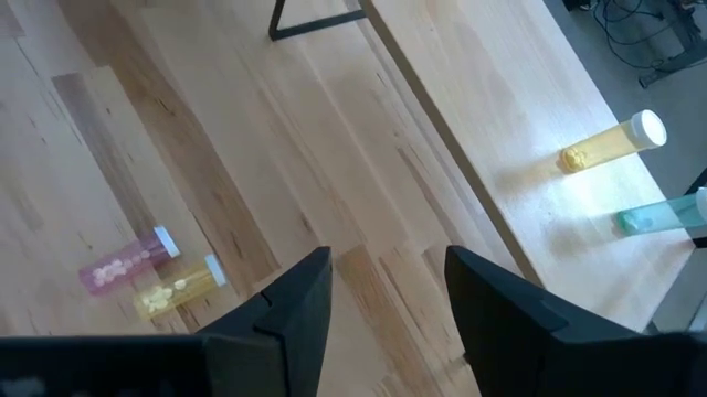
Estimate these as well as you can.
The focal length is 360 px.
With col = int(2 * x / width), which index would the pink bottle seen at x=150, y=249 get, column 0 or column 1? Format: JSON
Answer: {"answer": "column 0"}
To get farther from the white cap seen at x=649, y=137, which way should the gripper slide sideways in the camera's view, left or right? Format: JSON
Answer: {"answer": "left"}
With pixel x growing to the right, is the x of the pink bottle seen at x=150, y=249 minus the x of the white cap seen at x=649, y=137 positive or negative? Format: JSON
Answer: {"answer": "negative"}
